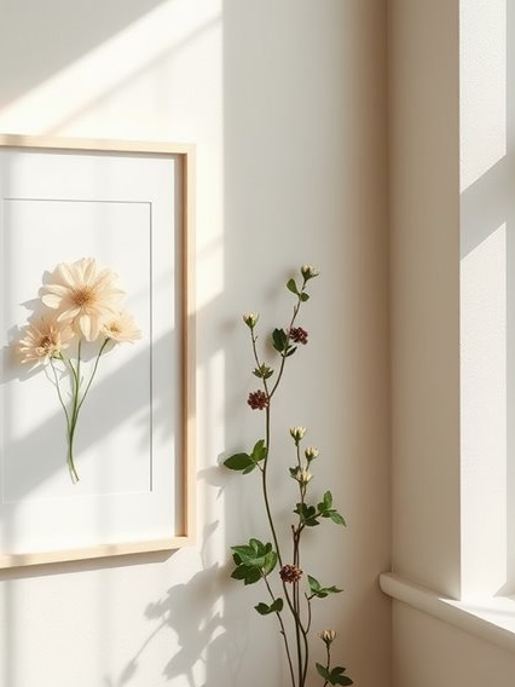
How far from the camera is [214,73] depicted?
1.84 meters

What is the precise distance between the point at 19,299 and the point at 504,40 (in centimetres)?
90

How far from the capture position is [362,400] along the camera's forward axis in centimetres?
198

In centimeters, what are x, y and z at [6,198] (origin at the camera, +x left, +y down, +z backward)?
(38, -22, -167)

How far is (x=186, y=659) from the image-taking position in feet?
6.03

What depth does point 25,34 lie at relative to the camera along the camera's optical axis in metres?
1.70

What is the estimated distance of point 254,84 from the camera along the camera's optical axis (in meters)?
1.87

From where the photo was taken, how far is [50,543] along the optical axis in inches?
67.7

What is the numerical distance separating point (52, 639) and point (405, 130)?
3.46 feet

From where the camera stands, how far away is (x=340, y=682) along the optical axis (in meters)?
1.87

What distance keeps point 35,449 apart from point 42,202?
1.26 feet

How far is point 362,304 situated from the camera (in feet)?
6.49

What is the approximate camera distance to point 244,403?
6.16ft

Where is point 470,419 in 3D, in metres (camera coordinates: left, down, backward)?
(-0.35, 0.13, -1.82)

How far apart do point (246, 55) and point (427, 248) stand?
45 cm

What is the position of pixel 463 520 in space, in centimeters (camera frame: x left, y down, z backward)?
(-34, 29, -182)

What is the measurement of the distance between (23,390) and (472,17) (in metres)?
0.95

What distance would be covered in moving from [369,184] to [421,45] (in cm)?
26
